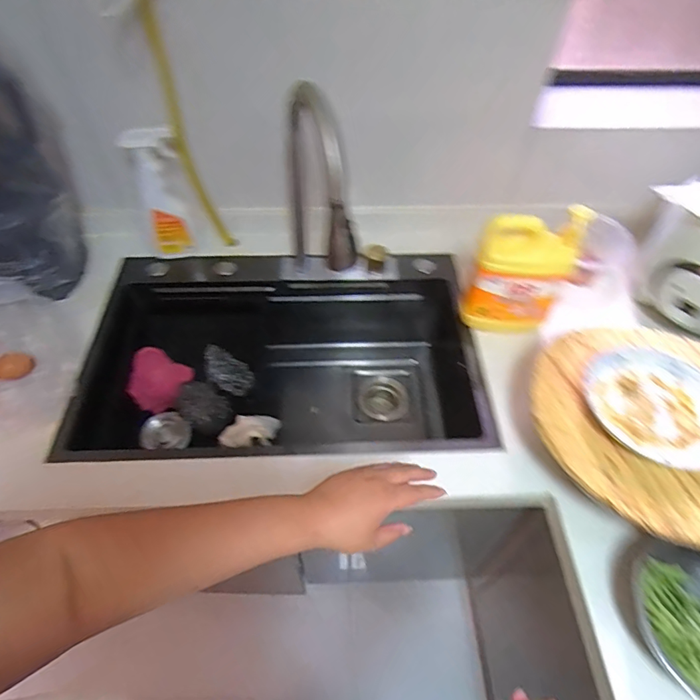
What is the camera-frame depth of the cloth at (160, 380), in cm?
88.7
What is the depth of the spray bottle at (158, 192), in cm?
89.2
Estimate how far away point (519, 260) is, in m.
0.750
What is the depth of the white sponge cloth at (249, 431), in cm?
79.0
